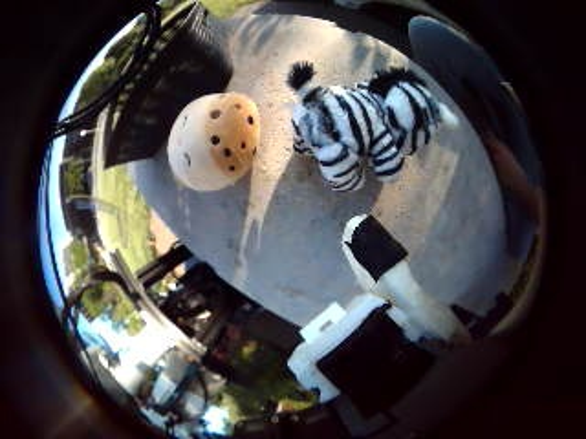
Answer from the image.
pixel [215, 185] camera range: 5.8 inches
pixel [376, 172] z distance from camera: 4.2 inches
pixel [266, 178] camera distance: 7.9 inches
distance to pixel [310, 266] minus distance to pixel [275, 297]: -2.3 inches
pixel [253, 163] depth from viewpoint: 7.7 inches
